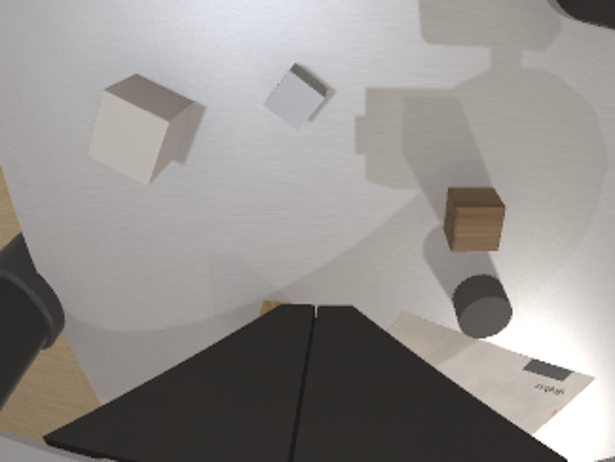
Q: Checking: how far is the spot at pixel <86, 12> from my camera right now? Use a full sentence.
A: The estimated depth of the spot at pixel <86, 12> from the camera is 22.2 centimeters.
Q: Which one's nearer, the spot at pixel <278, 211> or the cube at <473, 219>? Use a full sentence.
A: Looking at the spot at pixel <278, 211> and the cube at <473, 219>, the camera sits closer to the cube at <473, 219>.
Q: Quick one: the block at <139, 128> or the spot at pixel <65, 162>, which is farther out from the camera? Use a full sentence.
A: Comparing the spot at pixel <65, 162> with the block at <139, 128>, the object at greater depth is the spot at pixel <65, 162>.
Q: What's the distance to the cap at <481, 307> from the camera position? Tell me briefly.
A: The depth of the cap at <481, 307> is 27.1 centimeters.
Q: Need depth of the spot at pixel <352, 14> from the camera. Use a full sentence.
A: The spot at pixel <352, 14> has a depth from the camera of 21.3 centimeters.
